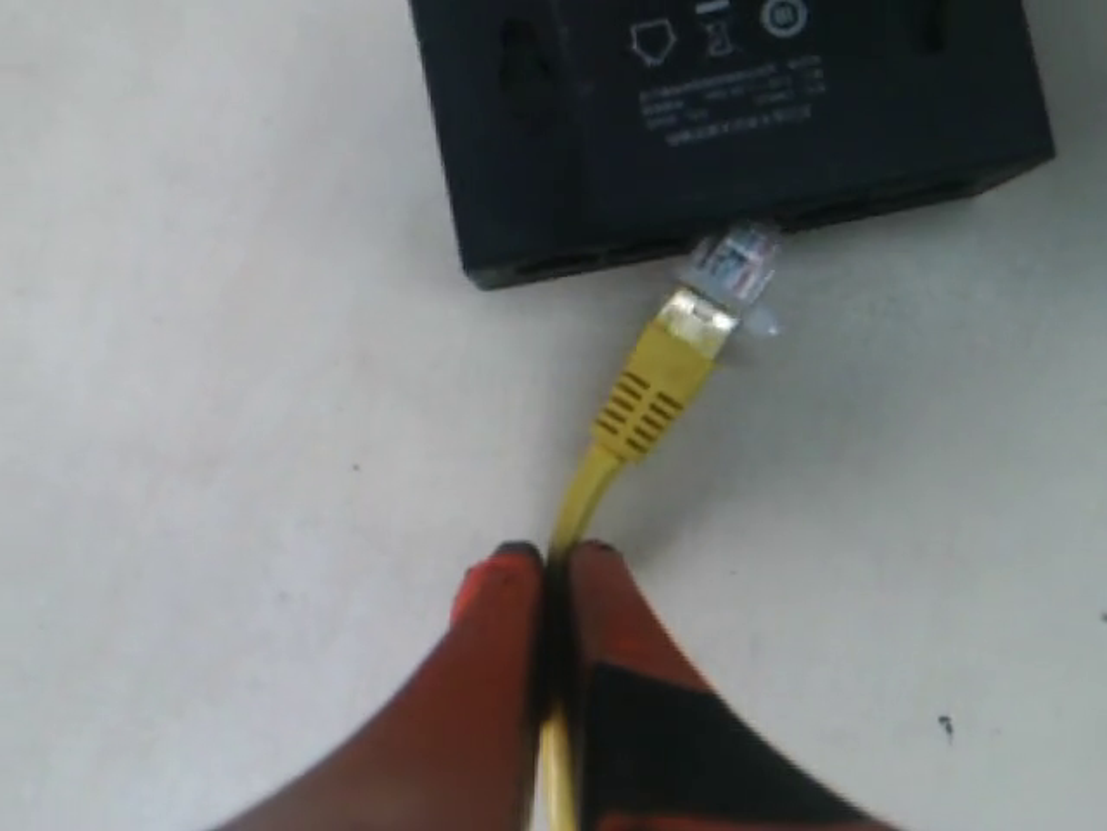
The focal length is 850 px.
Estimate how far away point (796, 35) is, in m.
0.110
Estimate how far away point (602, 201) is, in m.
0.112
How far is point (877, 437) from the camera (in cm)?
13.2
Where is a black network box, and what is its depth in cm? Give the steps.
Location: (613, 130)
Edge pixels: (440, 146), (1029, 38)
Size in the image = sqrt((1029 - 440)**2 + (146 - 38)**2) = 599 px
Physical size ~ 7.7 cm
Depth = focal length * physical size / size in the image = 850 * 7.7 / 599 = 10.9 cm
